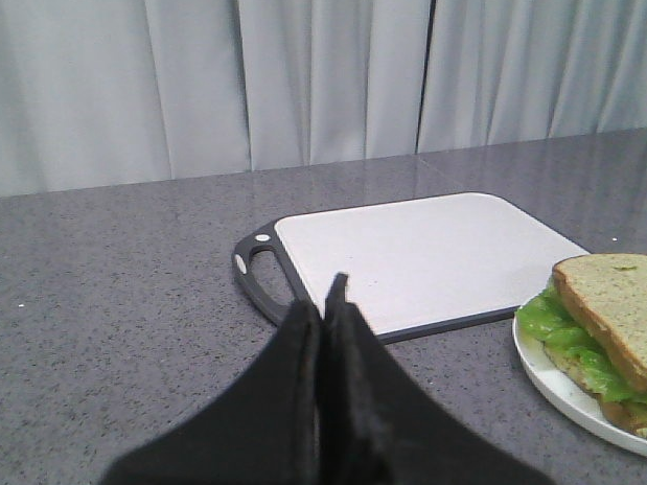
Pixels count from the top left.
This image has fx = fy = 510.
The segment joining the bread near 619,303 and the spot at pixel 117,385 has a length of 14.2 inches.
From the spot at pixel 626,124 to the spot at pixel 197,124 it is 31.6 inches.
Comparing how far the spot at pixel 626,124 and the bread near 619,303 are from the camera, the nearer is the bread near 619,303.
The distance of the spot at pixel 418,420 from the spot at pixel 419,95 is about 31.0 inches.
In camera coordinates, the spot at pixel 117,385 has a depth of 14.9 inches.
